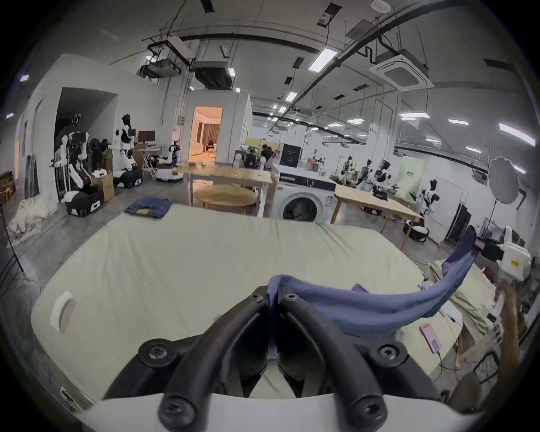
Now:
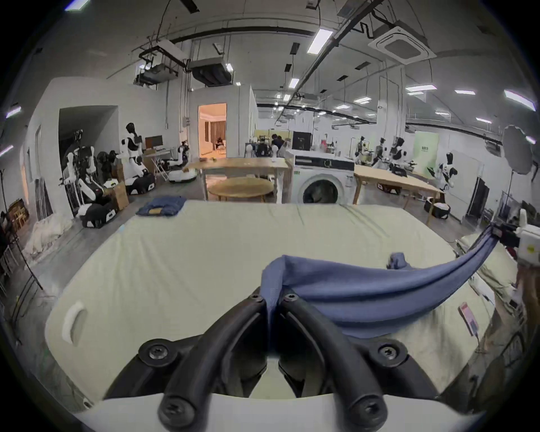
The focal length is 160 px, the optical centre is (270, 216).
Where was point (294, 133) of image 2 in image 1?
[285, 146]
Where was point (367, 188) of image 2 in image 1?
[348, 207]
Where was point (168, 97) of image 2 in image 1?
[167, 93]
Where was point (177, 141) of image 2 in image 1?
[170, 139]
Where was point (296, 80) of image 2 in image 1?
[294, 94]
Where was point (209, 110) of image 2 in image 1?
[205, 112]
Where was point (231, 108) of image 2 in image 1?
[226, 113]
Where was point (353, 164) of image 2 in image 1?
[334, 185]
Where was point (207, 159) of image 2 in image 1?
[196, 164]
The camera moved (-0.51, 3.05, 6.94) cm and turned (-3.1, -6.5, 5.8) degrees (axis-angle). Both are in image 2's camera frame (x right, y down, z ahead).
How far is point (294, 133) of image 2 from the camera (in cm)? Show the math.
Same point in image 1: (285, 146)
Lens distortion: too large to triangulate
Depth ≈ 702.3 cm
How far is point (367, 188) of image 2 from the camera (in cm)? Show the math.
Same point in image 1: (348, 207)
Lens distortion: too large to triangulate
Depth ≈ 379.7 cm
